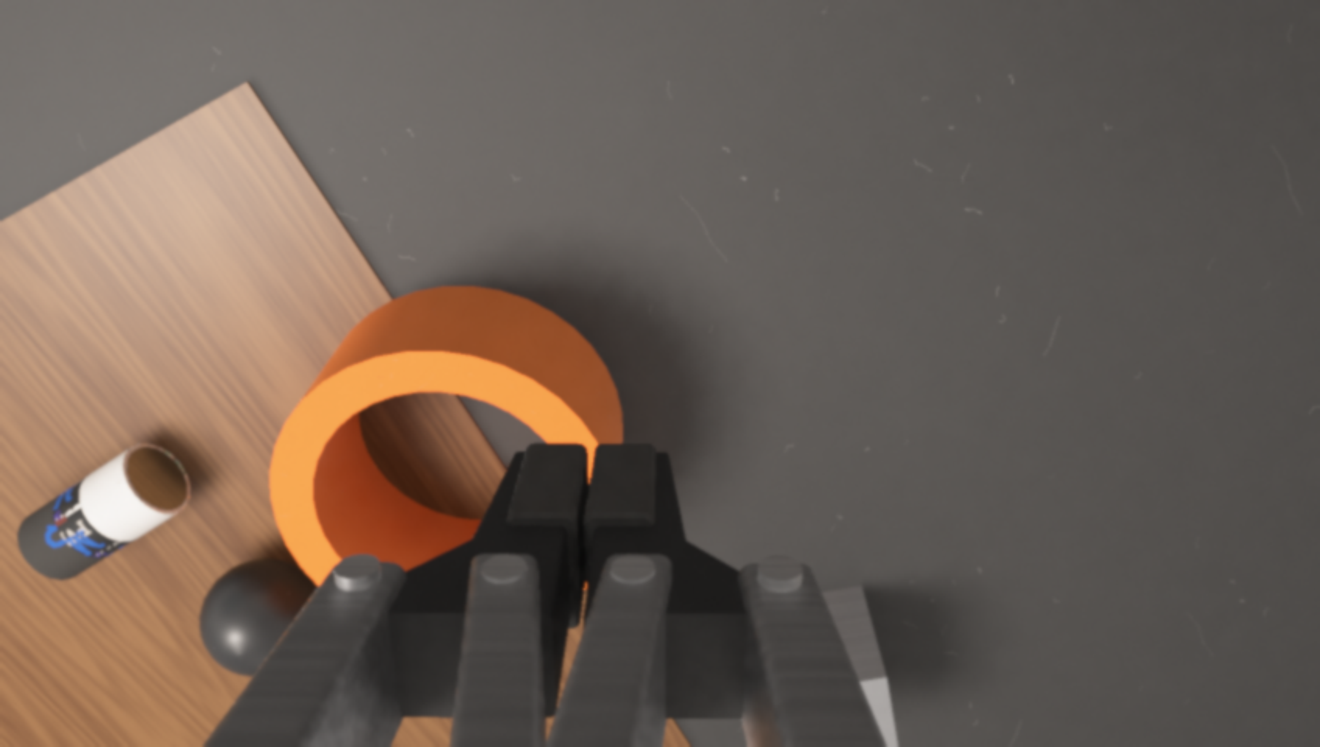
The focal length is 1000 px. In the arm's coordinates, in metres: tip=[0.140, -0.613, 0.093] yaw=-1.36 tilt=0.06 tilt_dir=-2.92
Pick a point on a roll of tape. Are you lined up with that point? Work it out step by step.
Roll of tape: pixel (427, 355)
Spot straight below the gripper: (633, 159)
Error right in the picture ≈ -0.055 m
Error up in the picture ≈ -0.041 m
Picture right, in the arm's axes = (cos(yaw), sin(yaw)) = (cos(-1.36), sin(-1.36)) = (0.209, -0.978)
Picture up, in the arm's axes = (-sin(yaw), cos(yaw)) = (0.978, 0.209)
Move = error right * picture right + error up * picture up = -0.055 * (0.209, -0.978) + (-0.041) * (0.978, 0.209) = (-0.052, 0.045) m
New position = tip + move = (0.140, -0.613) + (-0.052, 0.045) = (0.088, -0.568) m
Length of the move = sqrt((-0.052)^2 + 0.045^2) = 0.069 m
Lined up (within 0.02 m)? 0.069 >= 0.02, so no
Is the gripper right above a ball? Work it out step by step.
Ball: pixel (251, 612)
Spot straight below the gripper: (633, 159)
Error right in the picture ≈ -0.126 m
Error up in the picture ≈ -0.141 m
Picture right, in the arm's axes = (cos(yaw), sin(yaw)) = (cos(-1.36), sin(-1.36)) = (0.209, -0.978)
Picture up, in the arm's axes = (-sin(yaw), cos(yaw)) = (0.978, 0.209)
Move = error right * picture right + error up * picture up = -0.126 * (0.209, -0.978) + (-0.141) * (0.978, 0.209) = (-0.164, 0.094) m
New position = tip + move = (0.140, -0.613) + (-0.164, 0.094) = (-0.024, -0.519) m
Length of the move = sqrt((-0.164)^2 + 0.094^2) = 0.189 m
Lined up (within 0.02 m)? 0.189 >= 0.02, so no
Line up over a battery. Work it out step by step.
Battery: pixel (103, 512)
Spot straight below the gripper: (633, 159)
Error right in the picture ≈ -0.170 m
Error up in the picture ≈ -0.108 m
Picture right, in the arm's axes = (cos(yaw), sin(yaw)) = (cos(-1.36), sin(-1.36)) = (0.209, -0.978)
Picture up, in the arm's axes = (-sin(yaw), cos(yaw)) = (0.978, 0.209)
Move = error right * picture right + error up * picture up = -0.170 * (0.209, -0.978) + (-0.108) * (0.978, 0.209) = (-0.141, 0.144) m
New position = tip + move = (0.140, -0.613) + (-0.141, 0.144) = (-0.001, -0.469) m
Length of the move = sqrt((-0.141)^2 + 0.144^2) = 0.202 m
Lined up before the move (within 0.02 m)? 0.202 >= 0.02, so no
